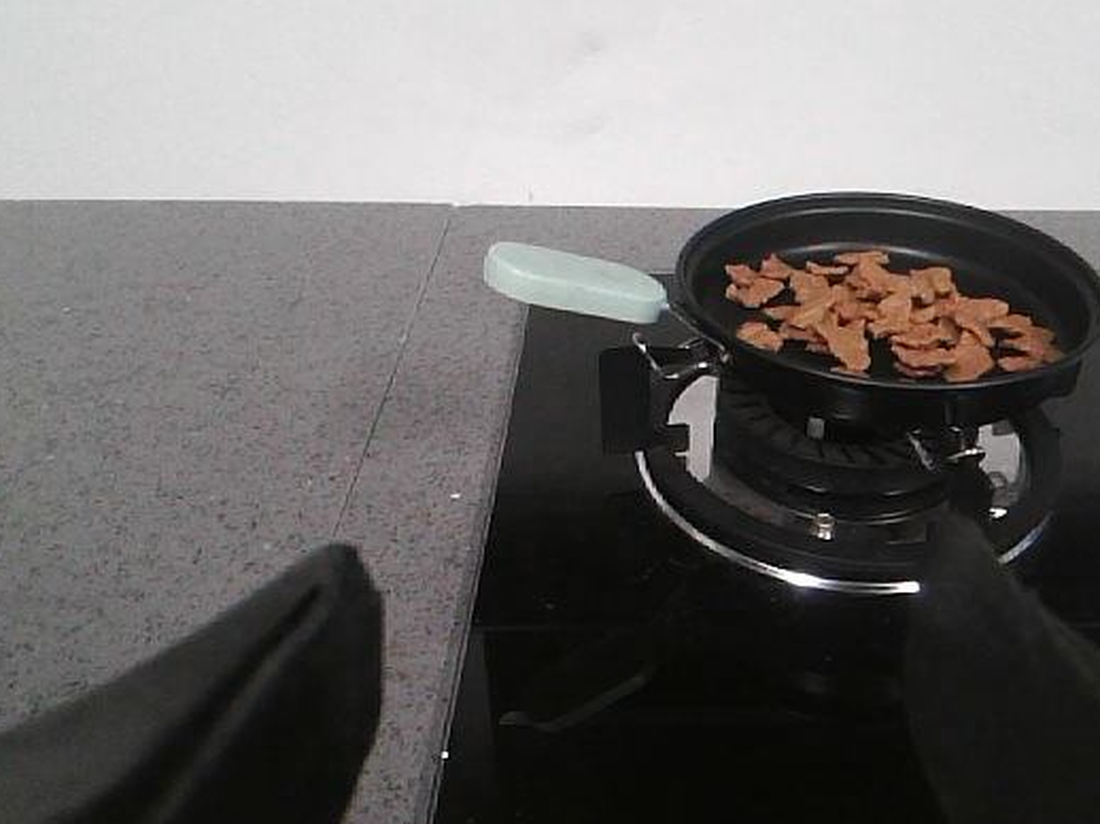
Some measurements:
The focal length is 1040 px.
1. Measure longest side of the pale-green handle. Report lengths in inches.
Around 2.5in.
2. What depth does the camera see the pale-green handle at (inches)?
Around 13.3in.
